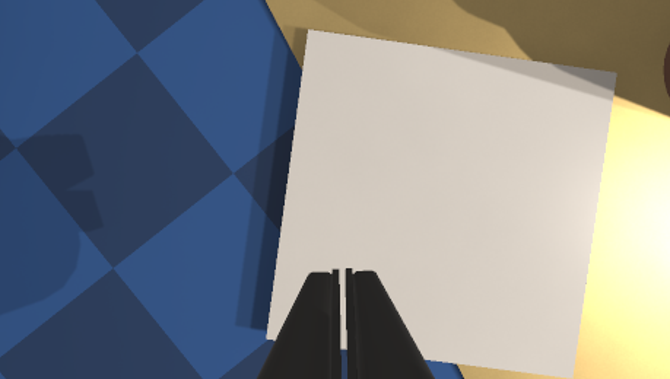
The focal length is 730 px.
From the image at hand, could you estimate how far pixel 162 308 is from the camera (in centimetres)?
24.3

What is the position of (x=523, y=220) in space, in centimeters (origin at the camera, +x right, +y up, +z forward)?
(6.0, -1.0, 23.3)

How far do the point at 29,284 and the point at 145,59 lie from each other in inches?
3.27

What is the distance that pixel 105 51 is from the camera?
0.235 meters

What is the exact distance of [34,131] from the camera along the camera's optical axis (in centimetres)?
23.7

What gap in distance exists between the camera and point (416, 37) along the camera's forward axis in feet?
0.766

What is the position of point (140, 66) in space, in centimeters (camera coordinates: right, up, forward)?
(-6.3, 4.0, 23.5)

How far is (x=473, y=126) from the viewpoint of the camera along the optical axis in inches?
9.05

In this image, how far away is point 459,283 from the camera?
0.769 ft

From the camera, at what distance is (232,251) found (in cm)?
24.1

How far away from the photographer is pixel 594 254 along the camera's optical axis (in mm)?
241
